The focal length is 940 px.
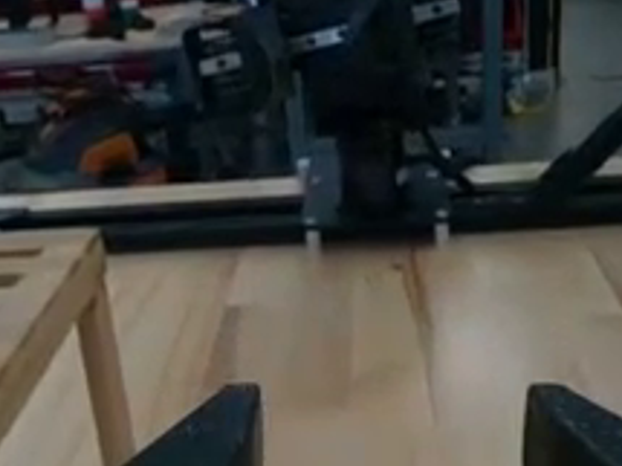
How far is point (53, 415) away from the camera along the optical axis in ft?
1.845

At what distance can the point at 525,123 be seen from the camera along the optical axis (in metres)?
3.633

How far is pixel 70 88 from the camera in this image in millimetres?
3529

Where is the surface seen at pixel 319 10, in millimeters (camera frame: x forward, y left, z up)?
(610, -6, 143)

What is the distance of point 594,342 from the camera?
1.956 feet

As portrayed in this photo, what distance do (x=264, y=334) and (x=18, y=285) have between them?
0.339 m

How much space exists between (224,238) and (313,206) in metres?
0.082

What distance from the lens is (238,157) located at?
2987 mm

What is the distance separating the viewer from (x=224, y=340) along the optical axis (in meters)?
0.643

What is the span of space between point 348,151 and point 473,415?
314mm

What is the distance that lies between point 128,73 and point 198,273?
2819 mm

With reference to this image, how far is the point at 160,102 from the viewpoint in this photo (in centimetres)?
308.1

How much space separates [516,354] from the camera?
0.588 m

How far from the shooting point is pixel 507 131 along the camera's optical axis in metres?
3.565

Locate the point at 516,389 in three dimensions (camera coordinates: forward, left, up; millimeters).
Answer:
(549, -122, -93)

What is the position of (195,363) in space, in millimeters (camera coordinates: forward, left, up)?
(614, 76, -86)
